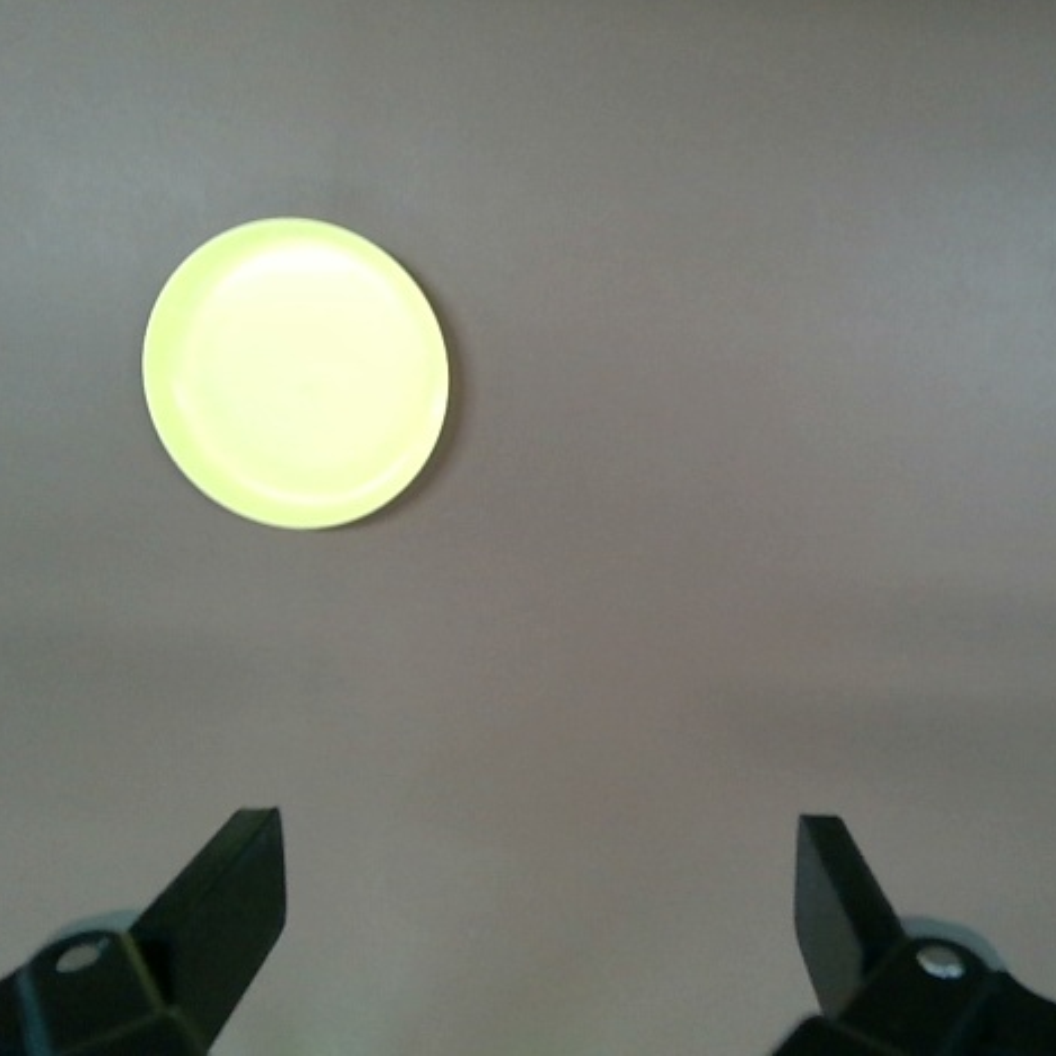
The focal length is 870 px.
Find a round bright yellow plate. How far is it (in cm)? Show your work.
Position in the image: (293, 359)
Edges: (294, 219), (294, 528)
Span in the image = 528 - 219 = 309 px
Real span ≈ 18.6 cm
Depth = focal length · real span / span in the image = 870 · 18.6 / 309 = 52.4 cm
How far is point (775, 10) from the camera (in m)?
0.51
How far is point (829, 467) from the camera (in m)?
0.55
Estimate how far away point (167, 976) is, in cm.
11.3
